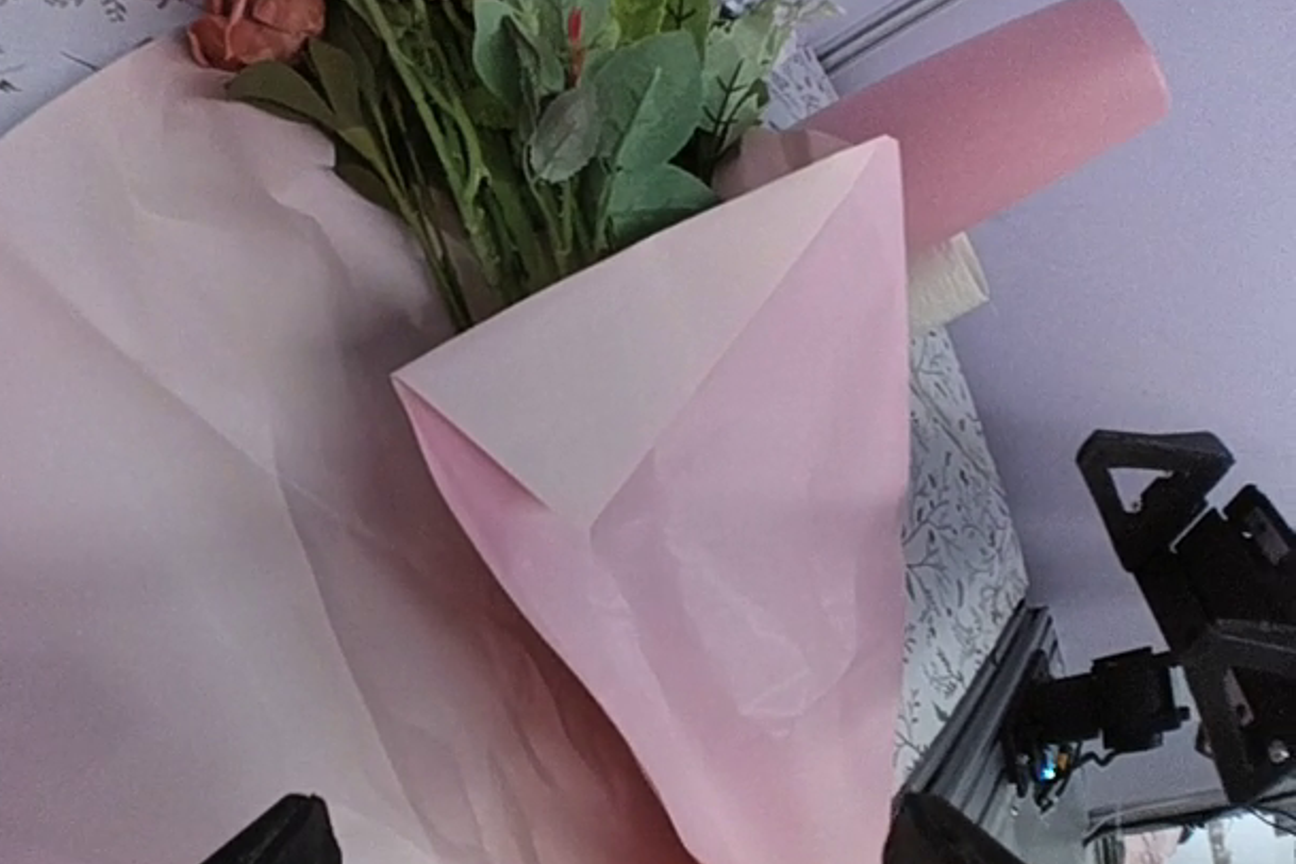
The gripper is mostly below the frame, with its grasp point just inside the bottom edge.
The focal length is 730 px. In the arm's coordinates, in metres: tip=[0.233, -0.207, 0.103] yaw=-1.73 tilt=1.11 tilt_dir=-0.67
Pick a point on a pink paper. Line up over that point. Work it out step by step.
Pink paper: at (1020, 105)
Spot straight below the gripper: (334, 808)
Gap right in the image ≈ 0.241 m
Gap up in the image ≈ 0.342 m
Image right, in the arm's axes = (cos(yaw), sin(yaw)) = (cos(-1.73), sin(-1.73)) = (-0.159, -0.987)
Image up, in the arm's axes = (-sin(yaw), cos(yaw)) = (0.987, -0.159)
Move = gap right × image right + gap up × image up = 0.241 × (-0.159, -0.987) + 0.342 × (0.987, -0.159) = (0.299, -0.292) m
Target = tip + move = (0.233, -0.207) + (0.299, -0.292) = (0.532, -0.499) m
Length of the move = √(0.299² + (-0.292)²) = 0.418 m
Lined up to begin with (within 0.02 m)? 0.418 ≥ 0.02, so no
